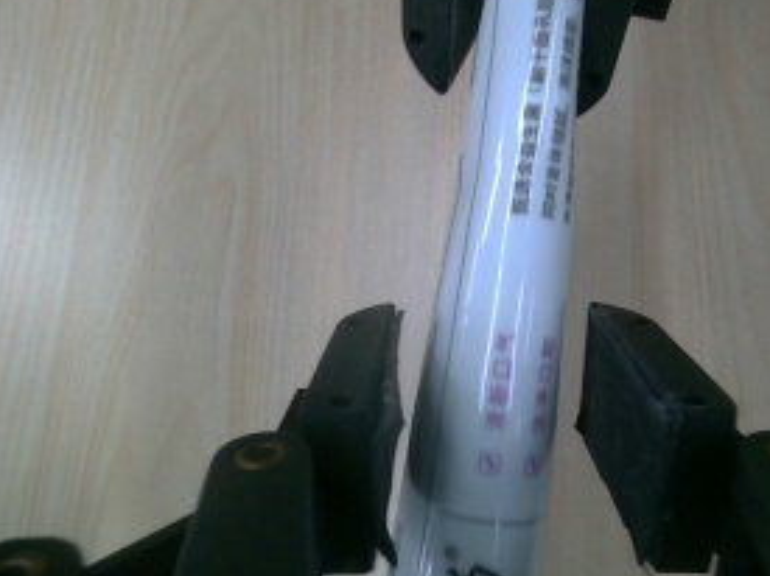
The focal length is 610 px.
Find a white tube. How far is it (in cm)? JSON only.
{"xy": [499, 328], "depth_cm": 7.2}
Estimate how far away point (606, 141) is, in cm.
17.2
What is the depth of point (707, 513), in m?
0.071
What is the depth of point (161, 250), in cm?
19.9
